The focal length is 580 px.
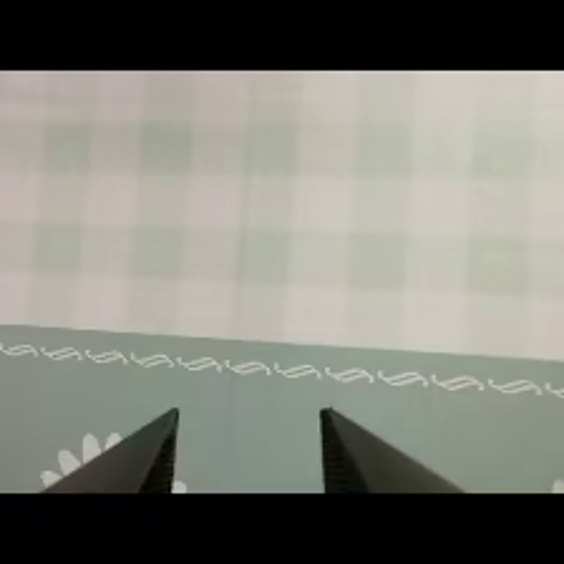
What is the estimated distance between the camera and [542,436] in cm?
36.5

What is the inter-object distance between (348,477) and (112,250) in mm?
316

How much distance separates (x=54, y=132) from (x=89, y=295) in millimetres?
135

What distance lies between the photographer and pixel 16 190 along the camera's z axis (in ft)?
1.49

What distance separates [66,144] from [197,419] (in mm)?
236

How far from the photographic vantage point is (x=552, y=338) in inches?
14.69

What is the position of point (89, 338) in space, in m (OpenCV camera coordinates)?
(-0.115, 0.018, 0.429)

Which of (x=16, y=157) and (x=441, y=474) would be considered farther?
(x=16, y=157)

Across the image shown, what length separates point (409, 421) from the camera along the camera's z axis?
1.250 feet

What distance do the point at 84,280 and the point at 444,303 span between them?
26.0cm

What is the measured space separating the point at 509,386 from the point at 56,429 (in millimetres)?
315

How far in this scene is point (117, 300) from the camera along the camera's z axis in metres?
0.43

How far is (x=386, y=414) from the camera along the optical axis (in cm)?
38.4

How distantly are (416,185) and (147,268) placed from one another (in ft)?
0.66

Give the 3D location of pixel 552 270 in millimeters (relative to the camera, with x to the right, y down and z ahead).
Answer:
(202, -28, 379)

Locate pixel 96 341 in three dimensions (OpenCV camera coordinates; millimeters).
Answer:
(-109, 20, 427)

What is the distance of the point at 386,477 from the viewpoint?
0.14 m

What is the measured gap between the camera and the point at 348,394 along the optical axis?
39.0cm

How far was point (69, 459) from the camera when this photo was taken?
418mm
